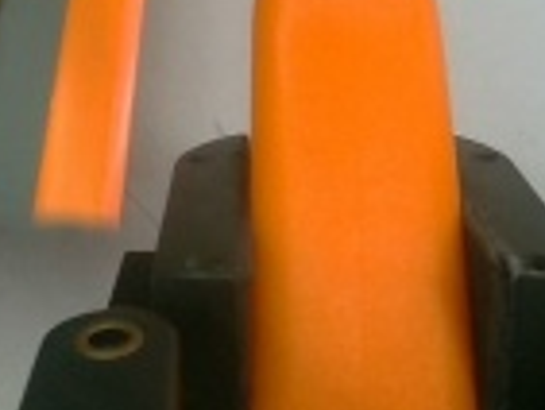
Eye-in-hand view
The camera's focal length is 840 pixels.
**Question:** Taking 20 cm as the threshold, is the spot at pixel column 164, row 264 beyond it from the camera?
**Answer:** No.

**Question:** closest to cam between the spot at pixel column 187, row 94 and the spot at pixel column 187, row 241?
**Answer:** Weighing the spot at pixel column 187, row 94 against the spot at pixel column 187, row 241 for camera distance, the nearer is the spot at pixel column 187, row 241.

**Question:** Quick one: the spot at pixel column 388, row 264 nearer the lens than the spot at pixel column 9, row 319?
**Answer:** Yes.

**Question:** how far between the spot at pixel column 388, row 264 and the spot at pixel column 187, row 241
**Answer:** As the crow flies, the spot at pixel column 388, row 264 to the spot at pixel column 187, row 241 is 2.0 cm.

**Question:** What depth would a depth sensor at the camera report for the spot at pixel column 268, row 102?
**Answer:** From the viewpoint of this photo, the spot at pixel column 268, row 102 is 9.3 cm away.

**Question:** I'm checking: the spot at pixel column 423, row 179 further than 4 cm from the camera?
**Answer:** Yes.

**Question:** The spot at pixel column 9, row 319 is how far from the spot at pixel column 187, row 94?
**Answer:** A straight line from the spot at pixel column 187, row 94 to the spot at pixel column 9, row 319 would be 7.9 cm long.

